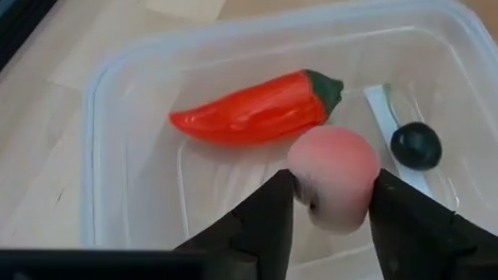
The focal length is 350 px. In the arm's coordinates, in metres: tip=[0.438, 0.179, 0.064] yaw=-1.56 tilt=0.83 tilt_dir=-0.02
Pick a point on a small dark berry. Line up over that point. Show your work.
Small dark berry: at (414, 145)
Going straight down, the gripper lands at: (333, 185)
Offset right in the picture ~ 0.045 m
Offset up in the picture ~ 0.035 m
Picture right, in the arm's axes = (cos(yaw), sin(yaw)) = (cos(-1.56), sin(-1.56)) = (0.011, -1.000)
Picture up, in the arm's axes = (-sin(yaw), cos(yaw)) = (1.000, 0.011)
Move = offset right * picture right + offset up * picture up = 0.045 * (0.011, -1.000) + 0.035 * (1.000, 0.011) = (0.035, -0.045) m
Goal = tip + move = (0.438, 0.179) + (0.035, -0.045) = (0.473, 0.134) m
Length of the move = sqrt(0.035**2 + (-0.045)**2) = 0.057 m
Lined up before the move (within 0.02 m)? 0.057 >= 0.02, so no
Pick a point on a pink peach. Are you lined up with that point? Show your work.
Pink peach: at (333, 177)
Going straight down, the gripper lands at: (333, 185)
Offset right in the picture ~ -0.002 m
Offset up in the picture ~ -0.001 m
Picture right, in the arm's axes = (cos(yaw), sin(yaw)) = (cos(-1.56), sin(-1.56)) = (0.011, -1.000)
Picture up, in the arm's axes = (-sin(yaw), cos(yaw)) = (1.000, 0.011)
Move = offset right * picture right + offset up * picture up = -0.002 * (0.011, -1.000) + (-0.001) * (1.000, 0.011) = (-0.001, 0.002) m
Goal = tip + move = (0.438, 0.179) + (-0.001, 0.002) = (0.437, 0.181) m
Length of the move = sqrt((-0.001)**2 + 0.002**2) = 0.002 m
Lined up (within 0.02 m)? 0.002 < 0.02, so yes
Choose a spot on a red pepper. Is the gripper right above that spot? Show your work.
Red pepper: at (251, 112)
Going straight down, the gripper lands at: (333, 185)
Offset right in the picture ~ -0.032 m
Offset up in the picture ~ 0.047 m
Picture right, in the arm's axes = (cos(yaw), sin(yaw)) = (cos(-1.56), sin(-1.56)) = (0.011, -1.000)
Picture up, in the arm's axes = (-sin(yaw), cos(yaw)) = (1.000, 0.011)
Move = offset right * picture right + offset up * picture up = -0.032 * (0.011, -1.000) + 0.047 * (1.000, 0.011) = (0.047, 0.033) m
Goal = tip + move = (0.438, 0.179) + (0.047, 0.033) = (0.485, 0.212) m
Length of the move = sqrt(0.047**2 + 0.033**2) = 0.057 m
Lined up (within 0.02 m)? 0.057 >= 0.02, so no
